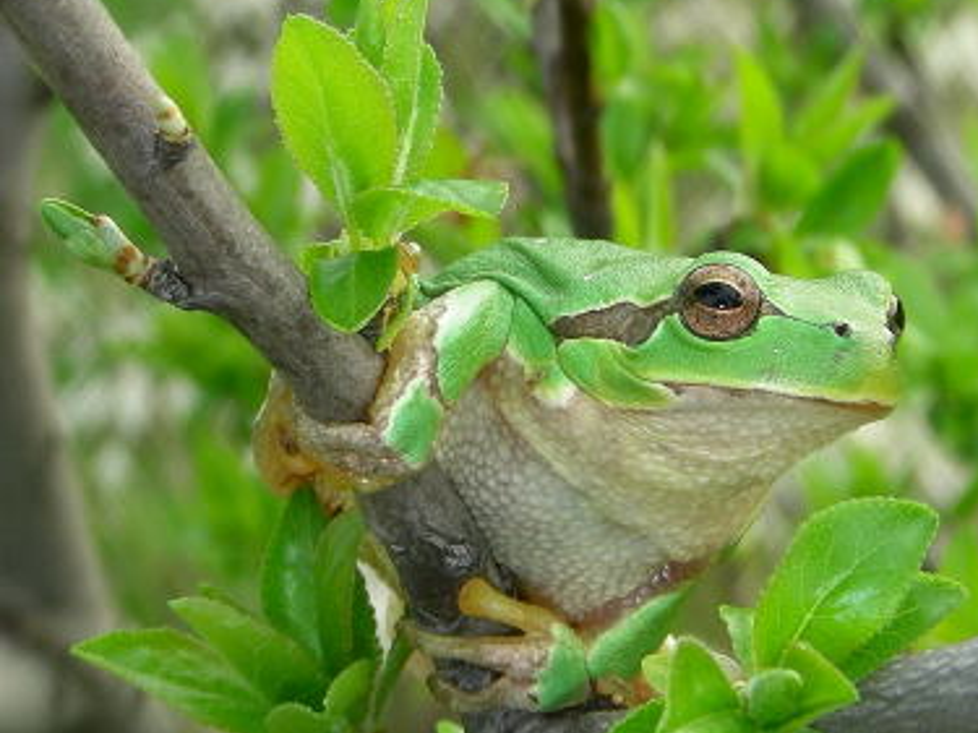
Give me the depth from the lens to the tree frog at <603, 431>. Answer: 6.8 inches
